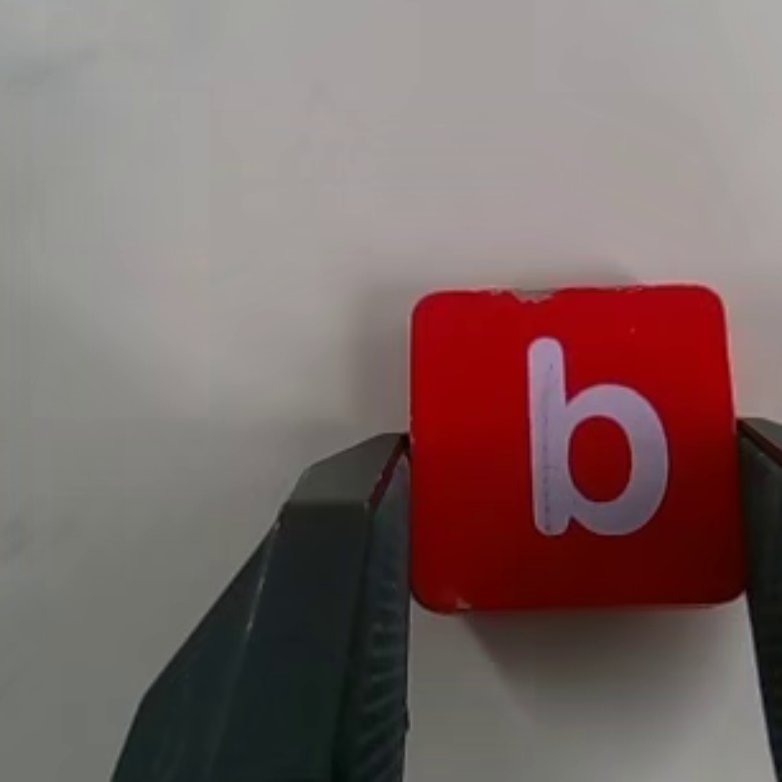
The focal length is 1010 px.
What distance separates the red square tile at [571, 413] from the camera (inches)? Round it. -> 4
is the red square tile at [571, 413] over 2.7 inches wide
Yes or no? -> no
